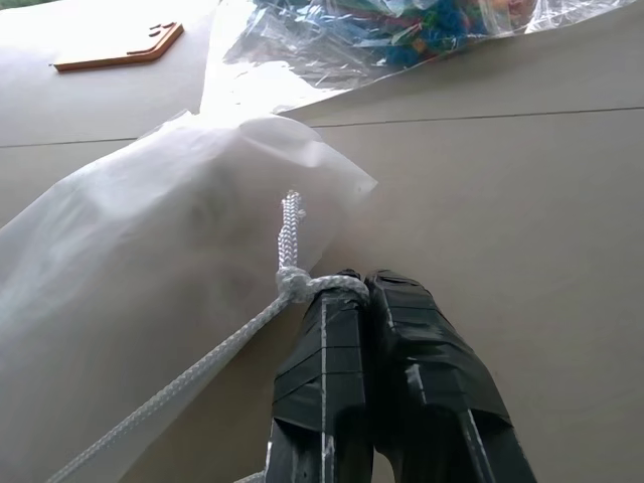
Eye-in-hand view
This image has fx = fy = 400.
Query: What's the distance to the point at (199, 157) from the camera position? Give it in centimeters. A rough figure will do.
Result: 15 cm.
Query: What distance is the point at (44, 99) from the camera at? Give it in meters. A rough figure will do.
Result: 0.41 m.
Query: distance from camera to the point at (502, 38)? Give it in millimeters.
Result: 261 mm.
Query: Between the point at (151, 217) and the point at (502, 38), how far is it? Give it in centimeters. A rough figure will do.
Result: 26 cm.
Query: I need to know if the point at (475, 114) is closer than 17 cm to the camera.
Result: No.
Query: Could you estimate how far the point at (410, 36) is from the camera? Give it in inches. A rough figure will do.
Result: 11 in.
